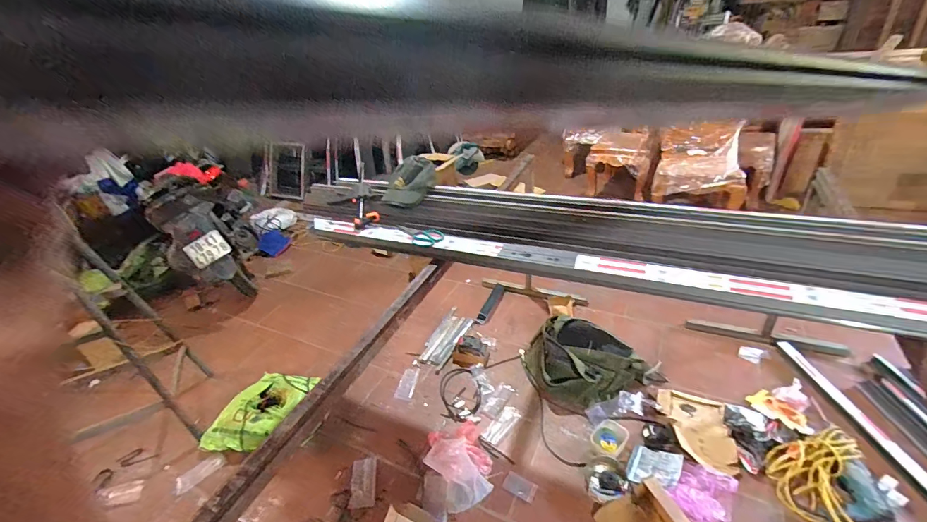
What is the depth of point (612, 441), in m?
1.548
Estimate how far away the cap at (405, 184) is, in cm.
147.6
